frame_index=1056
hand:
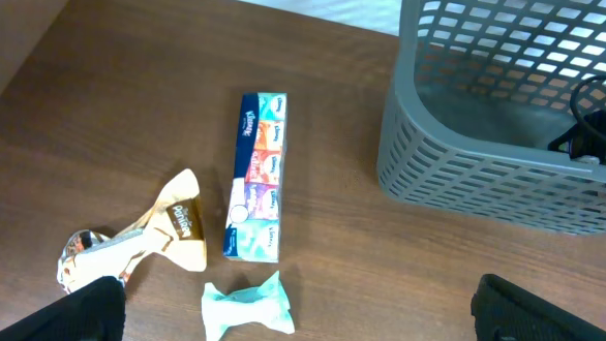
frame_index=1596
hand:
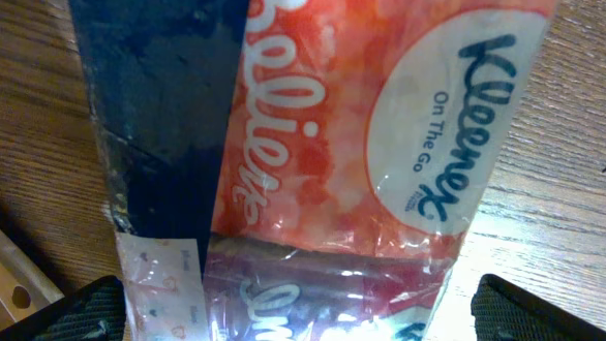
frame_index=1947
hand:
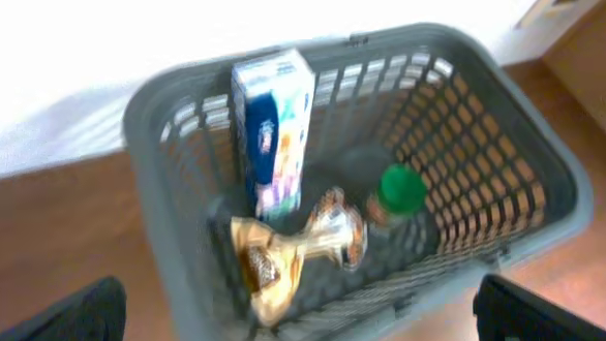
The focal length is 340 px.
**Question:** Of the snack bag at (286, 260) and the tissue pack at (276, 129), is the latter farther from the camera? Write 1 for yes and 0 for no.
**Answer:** 0

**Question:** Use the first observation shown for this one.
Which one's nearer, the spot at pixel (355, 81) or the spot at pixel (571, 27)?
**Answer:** the spot at pixel (571, 27)

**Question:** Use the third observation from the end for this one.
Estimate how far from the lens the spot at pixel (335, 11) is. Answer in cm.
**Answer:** about 68.3 cm

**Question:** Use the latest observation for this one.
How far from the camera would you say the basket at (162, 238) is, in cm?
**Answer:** about 26.4 cm

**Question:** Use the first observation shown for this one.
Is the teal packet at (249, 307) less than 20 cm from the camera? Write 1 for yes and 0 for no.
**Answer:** 0

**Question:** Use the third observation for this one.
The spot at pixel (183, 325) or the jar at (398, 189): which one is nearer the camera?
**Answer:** the spot at pixel (183, 325)

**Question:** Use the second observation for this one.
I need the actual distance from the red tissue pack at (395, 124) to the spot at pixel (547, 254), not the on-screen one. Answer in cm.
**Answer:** about 13.1 cm

